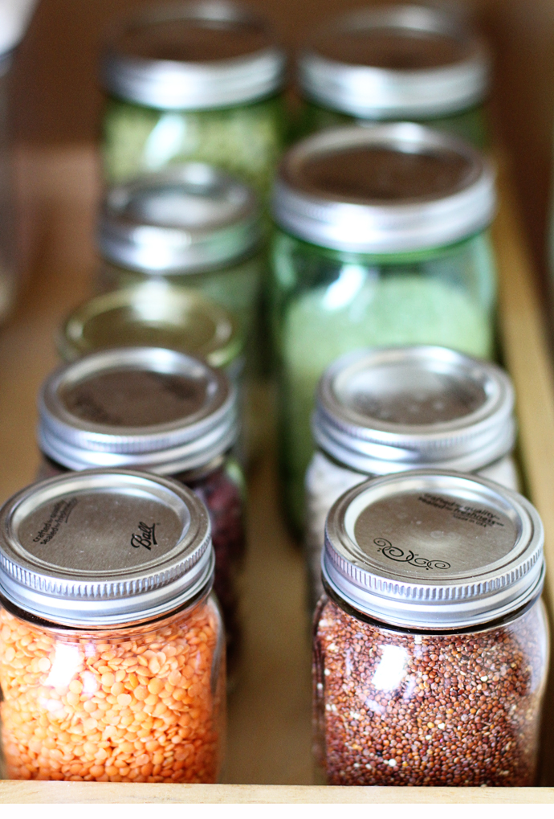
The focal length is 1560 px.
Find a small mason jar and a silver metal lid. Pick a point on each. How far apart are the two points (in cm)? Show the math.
Small mason jar: at (376, 260), depth ≈ 60.6 cm
Silver metal lid: at (384, 189), depth ≈ 62.5 cm
Difference in the image plane ≈ 3.1 cm
Depth difference = 62.5 − 60.6 = 1.9 cm
Straight-line distance = √(difference in the image plane² + depth difference²) = √(3.1² + 1.9²) = 3.6 cm
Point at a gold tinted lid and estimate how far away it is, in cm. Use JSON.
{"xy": [152, 325], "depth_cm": 63.6}
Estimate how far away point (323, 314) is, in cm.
62.1
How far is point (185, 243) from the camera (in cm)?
65.3
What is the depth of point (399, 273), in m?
0.615
